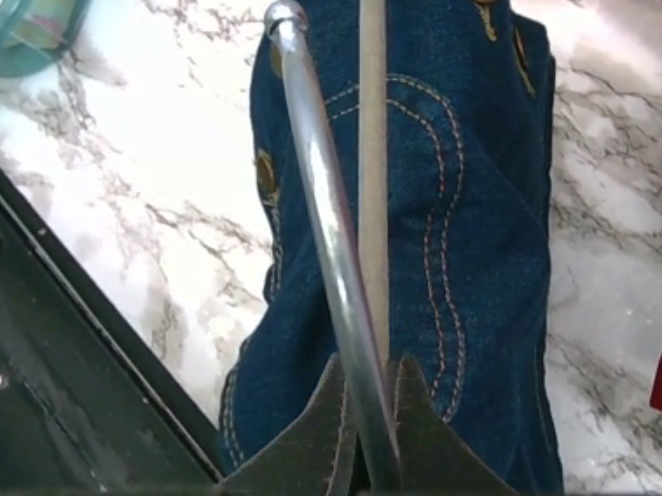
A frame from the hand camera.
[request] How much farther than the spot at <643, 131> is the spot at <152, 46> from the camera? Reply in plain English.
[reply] The spot at <152, 46> is more remote from the camera than the spot at <643, 131> by 122 mm.
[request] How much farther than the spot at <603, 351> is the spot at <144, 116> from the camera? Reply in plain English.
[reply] The spot at <144, 116> is more remote from the camera than the spot at <603, 351> by 132 mm.
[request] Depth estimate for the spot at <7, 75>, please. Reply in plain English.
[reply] Measured from the camera, the spot at <7, 75> is 574 mm away.
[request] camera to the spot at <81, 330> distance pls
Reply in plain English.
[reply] The spot at <81, 330> appears at a camera distance of 512 mm.
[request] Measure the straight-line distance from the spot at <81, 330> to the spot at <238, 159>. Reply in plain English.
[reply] The vector from the spot at <81, 330> to the spot at <238, 159> has a length of 167 mm.
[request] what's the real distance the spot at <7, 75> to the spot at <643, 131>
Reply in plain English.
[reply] The distance from the spot at <7, 75> to the spot at <643, 131> is 481 mm.
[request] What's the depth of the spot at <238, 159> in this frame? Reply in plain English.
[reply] The spot at <238, 159> sits 505 mm from the camera.
